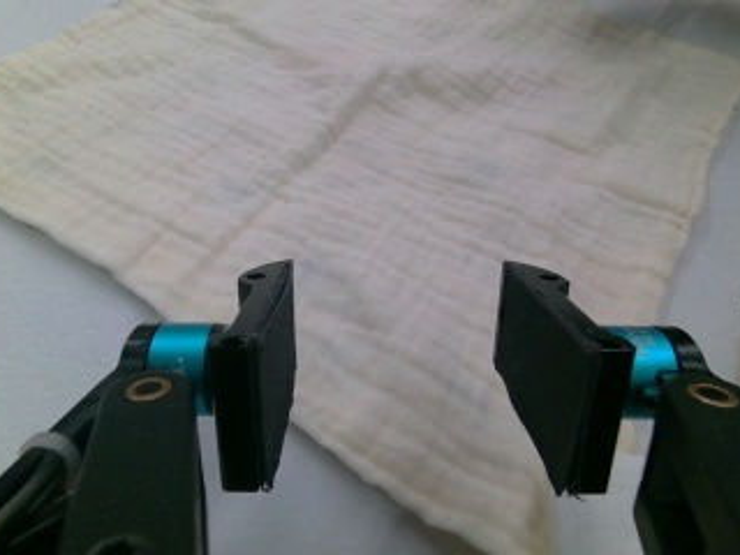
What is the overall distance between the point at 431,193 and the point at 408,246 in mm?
30

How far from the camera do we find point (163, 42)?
9.78 inches

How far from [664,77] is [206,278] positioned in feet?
0.81

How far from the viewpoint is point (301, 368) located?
0.14 m

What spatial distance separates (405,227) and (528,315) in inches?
3.74

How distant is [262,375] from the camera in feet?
0.24

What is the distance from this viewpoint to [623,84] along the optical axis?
0.831 feet

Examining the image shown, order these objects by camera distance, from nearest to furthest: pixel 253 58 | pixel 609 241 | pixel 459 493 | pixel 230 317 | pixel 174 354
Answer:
pixel 174 354 < pixel 459 493 < pixel 230 317 < pixel 609 241 < pixel 253 58

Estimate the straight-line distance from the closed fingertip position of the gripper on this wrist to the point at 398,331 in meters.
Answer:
0.04

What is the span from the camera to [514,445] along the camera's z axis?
136mm

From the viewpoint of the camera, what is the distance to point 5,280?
0.15 meters

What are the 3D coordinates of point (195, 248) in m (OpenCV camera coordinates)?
(-0.059, -0.010, 0.168)

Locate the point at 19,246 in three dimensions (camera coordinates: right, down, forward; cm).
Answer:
(-11.8, -1.1, 16.3)

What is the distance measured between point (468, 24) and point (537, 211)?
14.6 cm

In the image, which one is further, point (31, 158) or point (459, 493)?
point (31, 158)

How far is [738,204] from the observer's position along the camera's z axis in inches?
8.07

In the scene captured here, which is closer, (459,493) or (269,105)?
(459,493)

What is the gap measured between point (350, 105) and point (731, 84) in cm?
19.7

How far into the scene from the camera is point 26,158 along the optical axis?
18.9 cm

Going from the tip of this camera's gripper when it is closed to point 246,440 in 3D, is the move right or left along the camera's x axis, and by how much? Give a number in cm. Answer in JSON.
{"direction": "left", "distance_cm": 2.3}

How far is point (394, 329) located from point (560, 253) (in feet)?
0.23

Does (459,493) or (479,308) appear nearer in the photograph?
(459,493)

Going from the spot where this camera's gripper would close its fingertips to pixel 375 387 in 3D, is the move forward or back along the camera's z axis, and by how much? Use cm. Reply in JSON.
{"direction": "forward", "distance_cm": 2.9}

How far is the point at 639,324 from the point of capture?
6.47 inches

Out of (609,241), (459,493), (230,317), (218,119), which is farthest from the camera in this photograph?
(218,119)

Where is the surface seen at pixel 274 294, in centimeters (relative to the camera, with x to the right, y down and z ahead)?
(-1.7, 0.3, 9.0)

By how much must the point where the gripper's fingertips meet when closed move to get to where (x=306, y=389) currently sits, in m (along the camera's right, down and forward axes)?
(-0.023, 0.024, 0.027)
